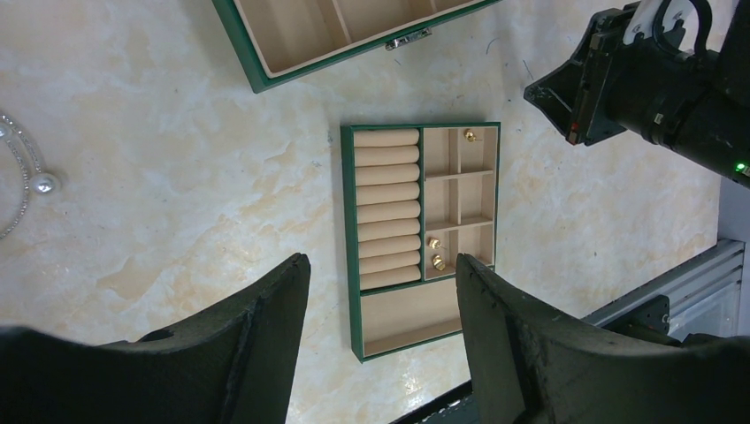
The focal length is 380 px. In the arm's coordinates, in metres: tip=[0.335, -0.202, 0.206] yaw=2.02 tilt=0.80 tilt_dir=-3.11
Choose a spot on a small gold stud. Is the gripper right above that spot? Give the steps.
Small gold stud: at (439, 262)
Where the gripper would land: (292, 203)
Offset right in the image ≈ 0.143 m
Offset up in the image ≈ -0.067 m
Image right, in the arm's axes = (cos(yaw), sin(yaw)) = (cos(2.02), sin(2.02)) = (-0.434, 0.901)
Image up, in the arm's axes = (-sin(yaw), cos(yaw)) = (-0.901, -0.434)
Move = offset right · image right + offset up · image up = 0.143 · (-0.434, 0.901) + (-0.067) · (-0.901, -0.434) = (-0.002, 0.158) m
Goal = tip + move = (0.335, -0.202) + (-0.002, 0.158) = (0.333, -0.044) m
Length of the move = √((-0.002)² + 0.158²) = 0.158 m
Lined up (within 0.02 m)? 0.158 ≥ 0.02, so no
